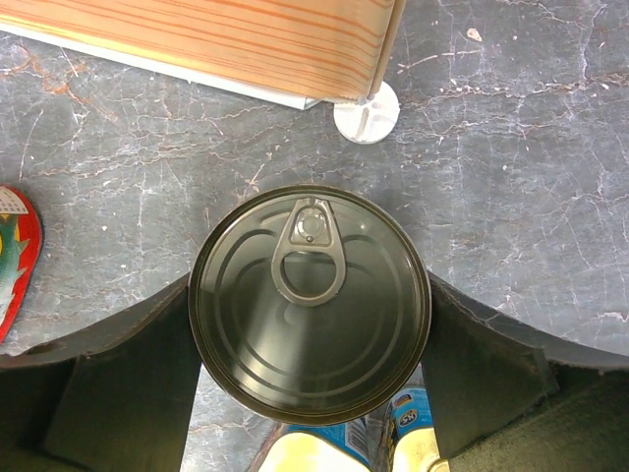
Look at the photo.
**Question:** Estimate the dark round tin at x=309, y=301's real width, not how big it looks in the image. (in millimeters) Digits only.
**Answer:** 73

